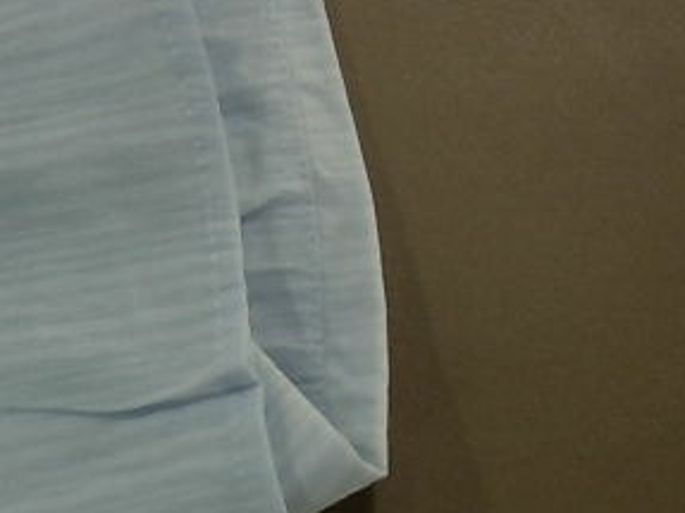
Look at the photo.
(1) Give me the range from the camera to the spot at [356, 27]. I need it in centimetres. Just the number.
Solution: 26.0
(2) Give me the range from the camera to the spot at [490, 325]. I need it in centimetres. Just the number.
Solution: 24.4
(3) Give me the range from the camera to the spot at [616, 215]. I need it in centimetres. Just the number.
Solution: 24.8
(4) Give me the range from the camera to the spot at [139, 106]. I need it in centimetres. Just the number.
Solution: 25.6
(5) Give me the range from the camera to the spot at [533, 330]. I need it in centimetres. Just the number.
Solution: 24.3
